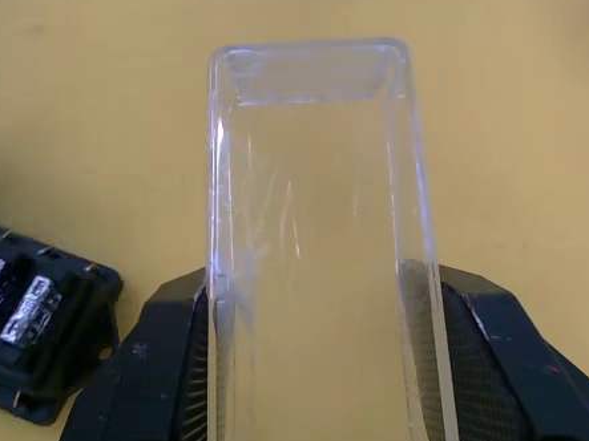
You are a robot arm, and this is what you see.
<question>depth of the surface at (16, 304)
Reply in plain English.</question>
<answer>From where the picture was taken, the surface at (16, 304) is about 13.6 centimetres away.</answer>
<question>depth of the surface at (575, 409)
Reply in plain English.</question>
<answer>From where the picture was taken, the surface at (575, 409) is about 6.1 centimetres away.</answer>
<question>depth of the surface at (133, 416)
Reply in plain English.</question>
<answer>From where the picture was taken, the surface at (133, 416) is about 5.9 centimetres away.</answer>
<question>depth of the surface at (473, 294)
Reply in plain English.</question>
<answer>From where the picture was taken, the surface at (473, 294) is about 7.8 centimetres away.</answer>
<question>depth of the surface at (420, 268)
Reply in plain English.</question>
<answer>From where the picture was taken, the surface at (420, 268) is about 9.6 centimetres away.</answer>
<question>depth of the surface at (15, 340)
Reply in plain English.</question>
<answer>From where the picture was taken, the surface at (15, 340) is about 13.1 centimetres away.</answer>
